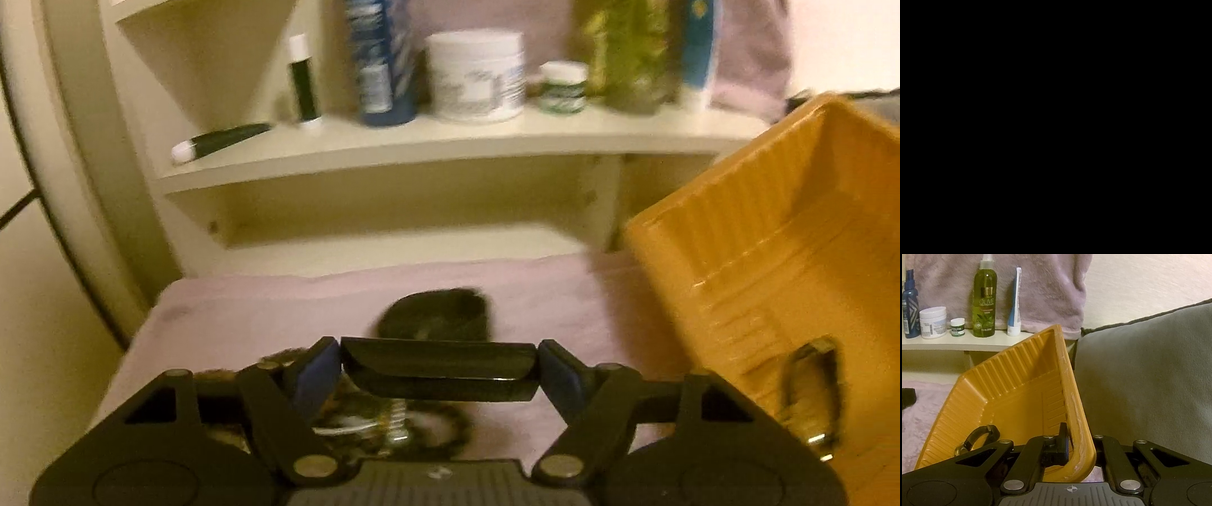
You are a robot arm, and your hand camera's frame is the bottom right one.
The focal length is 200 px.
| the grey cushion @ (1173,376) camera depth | 18.2 cm. |
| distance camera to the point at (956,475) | 5.9 cm. |
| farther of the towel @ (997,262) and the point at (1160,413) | The towel @ (997,262). |
